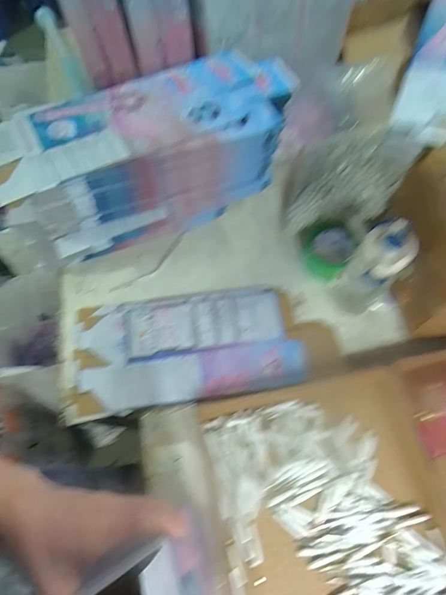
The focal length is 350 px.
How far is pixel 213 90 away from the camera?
645 mm

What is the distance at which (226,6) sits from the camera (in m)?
0.763

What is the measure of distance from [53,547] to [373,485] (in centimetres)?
48.7

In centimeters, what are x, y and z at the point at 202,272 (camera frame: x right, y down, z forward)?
(-4.5, -5.4, 74.7)

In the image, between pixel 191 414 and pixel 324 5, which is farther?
pixel 324 5

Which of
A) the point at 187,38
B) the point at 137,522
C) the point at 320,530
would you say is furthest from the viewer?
the point at 187,38

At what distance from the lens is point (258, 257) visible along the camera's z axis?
75.7 cm

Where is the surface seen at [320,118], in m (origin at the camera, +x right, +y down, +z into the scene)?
(0.260, -0.478, 0.923)

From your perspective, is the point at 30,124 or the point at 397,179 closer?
the point at 30,124

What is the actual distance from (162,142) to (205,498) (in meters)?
0.589

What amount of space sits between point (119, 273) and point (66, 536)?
0.518m

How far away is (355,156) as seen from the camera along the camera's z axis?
27.58 inches

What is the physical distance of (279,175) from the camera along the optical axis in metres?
0.859

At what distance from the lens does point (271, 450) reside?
0.587 m

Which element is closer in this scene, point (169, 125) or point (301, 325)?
point (169, 125)

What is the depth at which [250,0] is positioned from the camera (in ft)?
2.564

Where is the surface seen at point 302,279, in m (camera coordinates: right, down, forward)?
(0.168, -0.039, 0.732)

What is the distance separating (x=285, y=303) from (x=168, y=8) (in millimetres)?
626

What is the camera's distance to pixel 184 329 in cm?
68.0

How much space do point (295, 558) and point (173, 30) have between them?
101.3 cm

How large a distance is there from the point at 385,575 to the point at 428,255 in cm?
50.1

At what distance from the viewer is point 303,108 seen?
3.032 ft

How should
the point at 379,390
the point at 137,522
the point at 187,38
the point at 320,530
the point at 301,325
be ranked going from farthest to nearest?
the point at 187,38 > the point at 301,325 > the point at 379,390 > the point at 320,530 > the point at 137,522
